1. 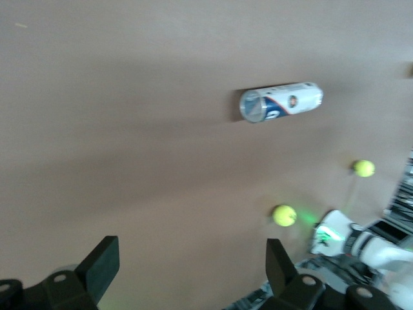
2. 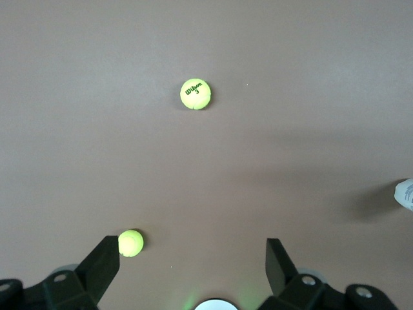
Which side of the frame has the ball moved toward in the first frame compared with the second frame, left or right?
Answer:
right
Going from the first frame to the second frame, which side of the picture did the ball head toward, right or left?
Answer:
left
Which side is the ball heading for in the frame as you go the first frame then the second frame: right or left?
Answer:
left
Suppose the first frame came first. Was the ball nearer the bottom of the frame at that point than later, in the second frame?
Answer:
yes
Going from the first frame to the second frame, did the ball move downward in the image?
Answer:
no
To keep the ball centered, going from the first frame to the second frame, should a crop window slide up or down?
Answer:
up
